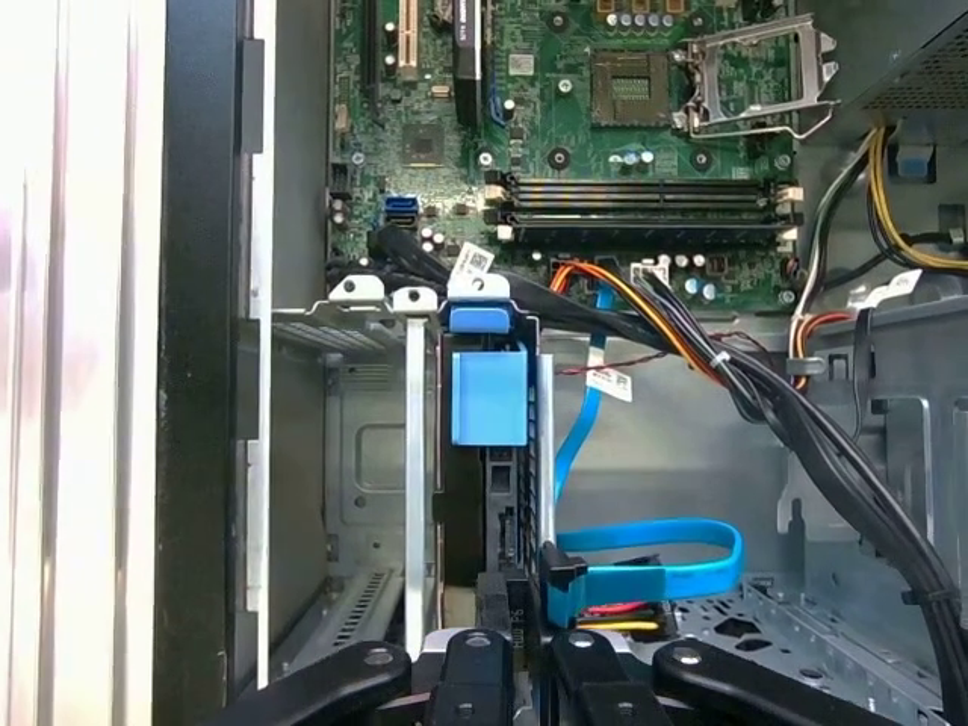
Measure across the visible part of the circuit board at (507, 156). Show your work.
Physical span ~ 24.2 cm
Edge pixels: (335, 156), (793, 156)
Span in the image = 793 - 335 = 458 px
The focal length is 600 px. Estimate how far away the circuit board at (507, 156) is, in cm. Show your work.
Depth = focal length * physical span / span in the image = 600 * 24.2 / 458 = 31.7 cm
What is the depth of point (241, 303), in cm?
15.6
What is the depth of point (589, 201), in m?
0.305
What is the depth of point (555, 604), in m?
0.136
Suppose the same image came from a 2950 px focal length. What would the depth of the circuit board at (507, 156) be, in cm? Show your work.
Depth = focal length * physical span / span in the image = 2950 * 24.2 / 458 = 155.9 cm
